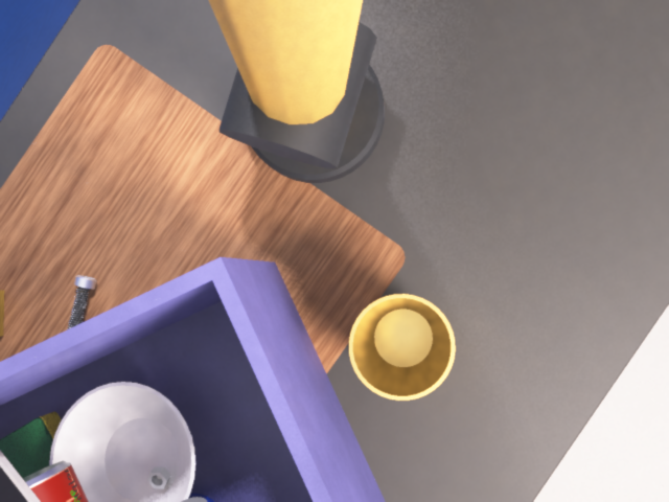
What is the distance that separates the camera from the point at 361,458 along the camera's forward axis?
74.6 centimetres

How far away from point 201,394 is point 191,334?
5.5 cm

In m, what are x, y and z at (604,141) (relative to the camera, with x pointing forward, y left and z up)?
(0.759, -0.234, 0.095)

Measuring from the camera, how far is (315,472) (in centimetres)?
55.3

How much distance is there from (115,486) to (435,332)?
307mm

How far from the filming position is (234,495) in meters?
0.78

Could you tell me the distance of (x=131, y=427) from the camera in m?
0.76

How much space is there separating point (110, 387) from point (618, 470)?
110.1 cm

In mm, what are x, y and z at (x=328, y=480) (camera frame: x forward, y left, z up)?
(571, 4, -150)

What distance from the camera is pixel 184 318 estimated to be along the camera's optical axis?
0.78 m

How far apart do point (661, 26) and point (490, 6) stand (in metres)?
0.15

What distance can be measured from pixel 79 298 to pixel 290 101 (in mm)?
358

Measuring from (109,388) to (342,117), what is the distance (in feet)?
1.00

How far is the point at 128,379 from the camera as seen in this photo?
788 millimetres

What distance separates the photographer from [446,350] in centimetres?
68.4

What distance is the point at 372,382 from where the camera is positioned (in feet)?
2.23

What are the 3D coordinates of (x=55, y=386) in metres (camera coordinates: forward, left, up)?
(0.794, 0.253, -0.123)

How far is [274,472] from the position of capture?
0.77 m
